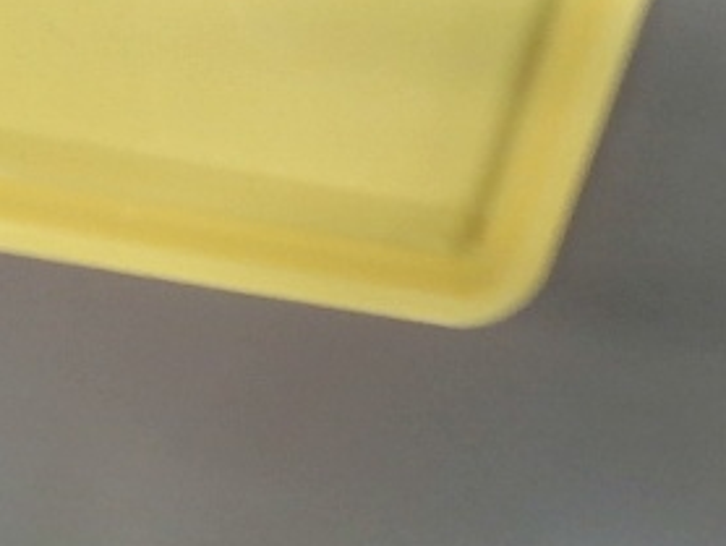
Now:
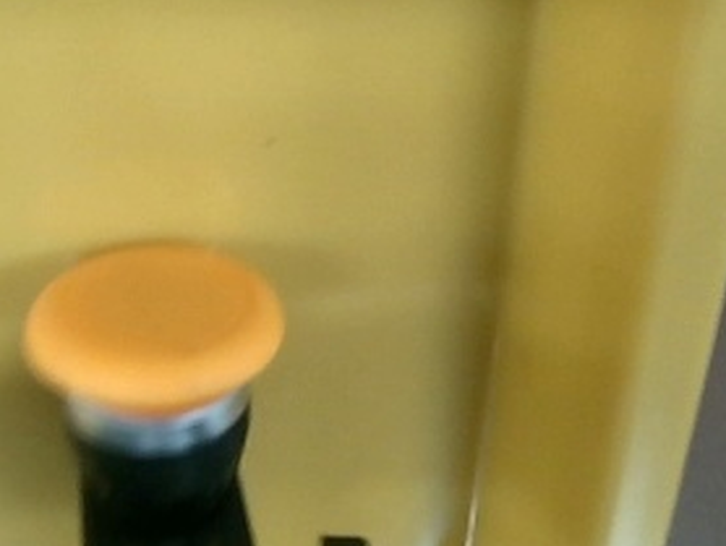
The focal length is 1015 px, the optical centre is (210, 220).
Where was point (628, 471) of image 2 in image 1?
[574, 125]
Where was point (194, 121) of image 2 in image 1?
out of view
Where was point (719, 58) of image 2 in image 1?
out of view
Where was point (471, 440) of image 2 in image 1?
[511, 128]
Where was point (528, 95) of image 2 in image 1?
out of view
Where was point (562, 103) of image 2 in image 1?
out of view
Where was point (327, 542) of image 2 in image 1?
on the gripper
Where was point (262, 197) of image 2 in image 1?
out of view
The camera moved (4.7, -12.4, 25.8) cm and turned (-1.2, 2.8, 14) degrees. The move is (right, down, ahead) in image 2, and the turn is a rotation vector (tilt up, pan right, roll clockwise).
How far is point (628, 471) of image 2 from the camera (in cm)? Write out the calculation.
Match in image 1: (574, 125)
Lens distortion: small
Without the rotation = (574, 125) rotated by (1.2, -2.8, -14) degrees = (485, 27)
Parallax in y = 27 − 471 = -444 px
Pixels from centre = 27 − 220 = -193 px
Depth = (focal length × move down − pixels from centre × move ahead) ÷ parallax = (1015 × (-12.4) − (-193) × 25.8) ÷ (-444) = (-12586 − (-4979.4)) ÷ (-444) = -7606.6 ÷ (-444) = 17.1 cm
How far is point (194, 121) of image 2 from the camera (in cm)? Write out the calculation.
Match in image 1: out of view, so can't triangulate
Depth by eye ≈ 16.3 cm
